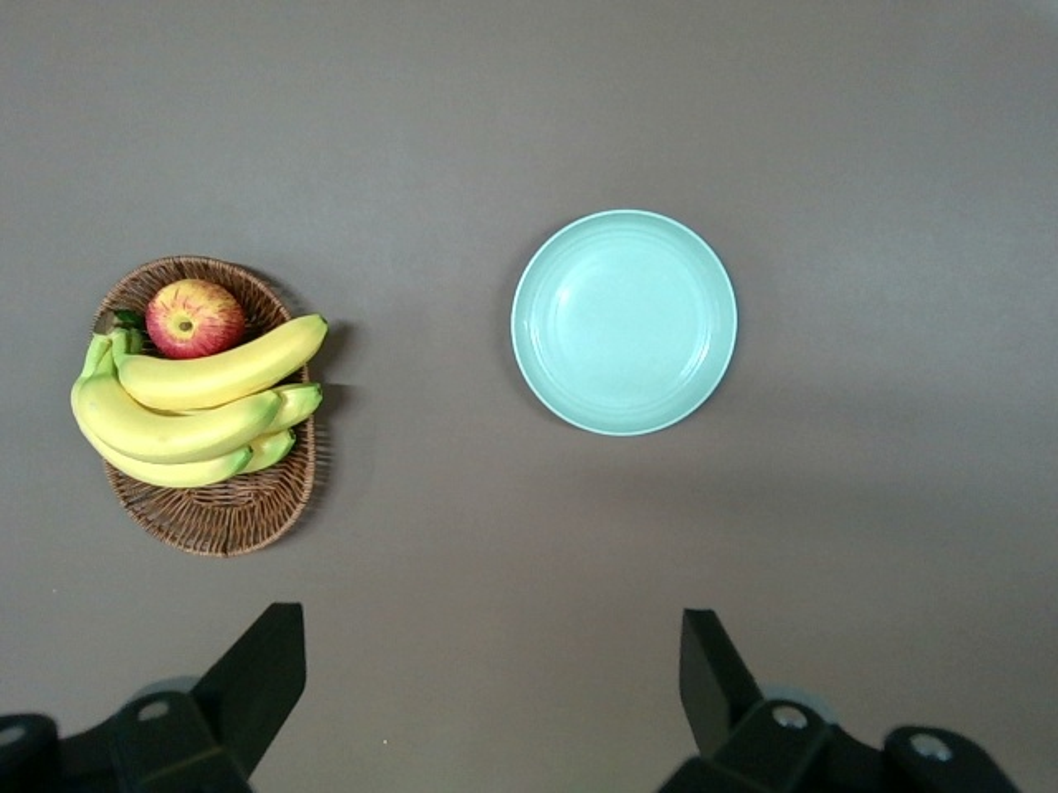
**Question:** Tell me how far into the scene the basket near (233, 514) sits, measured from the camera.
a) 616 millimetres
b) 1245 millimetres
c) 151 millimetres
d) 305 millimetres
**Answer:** a

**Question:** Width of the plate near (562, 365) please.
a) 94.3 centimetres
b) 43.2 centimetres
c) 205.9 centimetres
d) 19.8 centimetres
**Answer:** d

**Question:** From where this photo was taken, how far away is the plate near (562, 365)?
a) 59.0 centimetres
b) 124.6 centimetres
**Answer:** a

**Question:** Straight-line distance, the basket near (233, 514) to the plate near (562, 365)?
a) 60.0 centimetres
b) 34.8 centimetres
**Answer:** b

